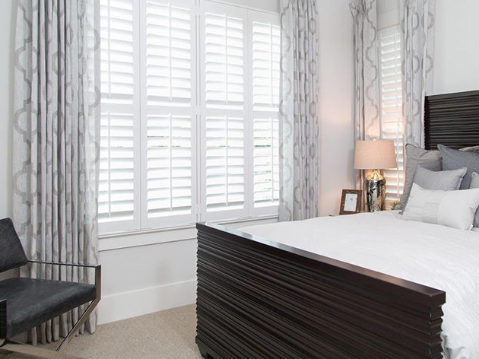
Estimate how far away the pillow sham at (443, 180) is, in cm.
289.5
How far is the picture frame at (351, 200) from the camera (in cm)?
421.9
